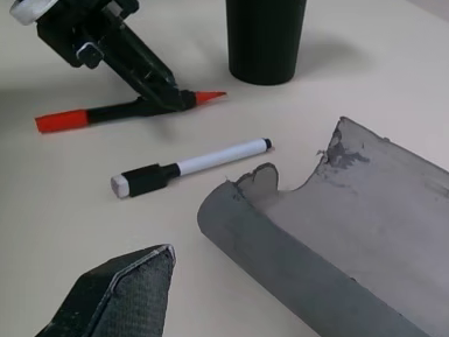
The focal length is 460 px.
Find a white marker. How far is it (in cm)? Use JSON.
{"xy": [134, 183], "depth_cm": 26.5}
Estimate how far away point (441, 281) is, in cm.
24.0
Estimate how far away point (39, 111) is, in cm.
33.4
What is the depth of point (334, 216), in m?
0.271
